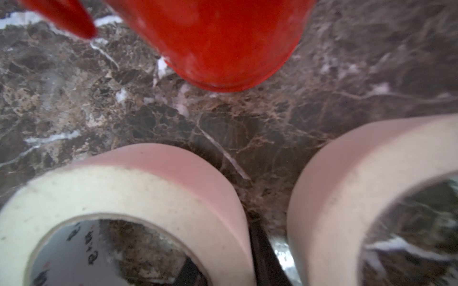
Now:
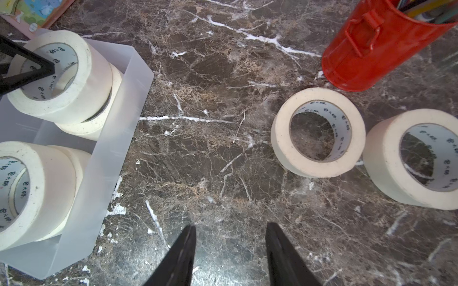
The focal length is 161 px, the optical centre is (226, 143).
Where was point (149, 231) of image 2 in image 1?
out of view
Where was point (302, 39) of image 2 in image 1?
out of view
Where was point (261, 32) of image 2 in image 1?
out of view
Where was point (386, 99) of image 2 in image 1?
[333, 81]
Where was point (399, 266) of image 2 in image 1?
out of view
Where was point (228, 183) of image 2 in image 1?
out of view
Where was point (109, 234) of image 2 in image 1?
out of view
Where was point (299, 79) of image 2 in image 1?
[122, 96]
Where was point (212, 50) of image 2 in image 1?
out of view
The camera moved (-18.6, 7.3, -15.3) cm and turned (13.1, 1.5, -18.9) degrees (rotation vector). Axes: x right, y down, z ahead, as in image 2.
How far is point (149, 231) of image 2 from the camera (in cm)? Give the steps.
In image 1: out of view, so can't triangulate
Depth ~ 23.6 cm
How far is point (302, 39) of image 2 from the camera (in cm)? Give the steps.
In image 1: out of view, so can't triangulate
Depth ~ 28.1 cm
